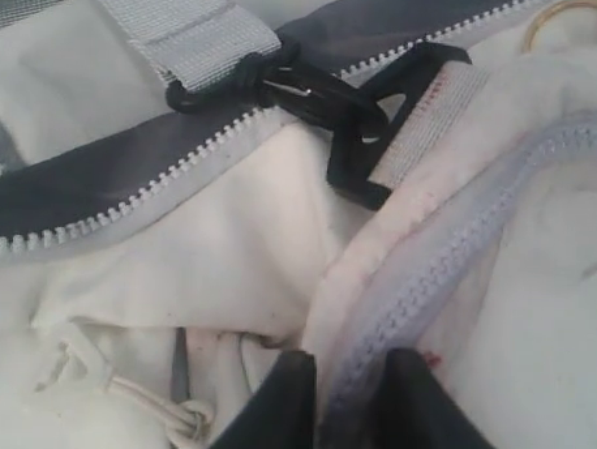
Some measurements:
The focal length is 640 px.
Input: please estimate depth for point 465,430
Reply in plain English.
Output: The camera is 8.7 cm from point 465,430.
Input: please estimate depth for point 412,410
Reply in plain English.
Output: The camera is 9.2 cm from point 412,410.
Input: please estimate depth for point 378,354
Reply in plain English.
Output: The camera is 10.9 cm from point 378,354.
